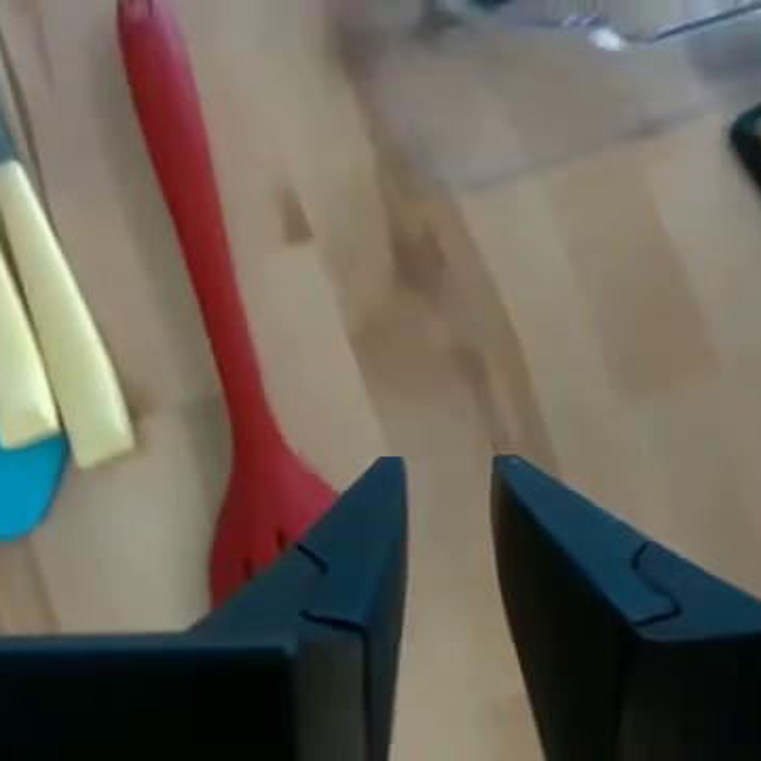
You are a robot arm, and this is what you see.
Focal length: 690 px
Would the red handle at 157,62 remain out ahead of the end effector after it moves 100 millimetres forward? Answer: yes
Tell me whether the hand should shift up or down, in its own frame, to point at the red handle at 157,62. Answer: up
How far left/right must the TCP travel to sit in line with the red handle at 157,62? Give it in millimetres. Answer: 97 millimetres to the left
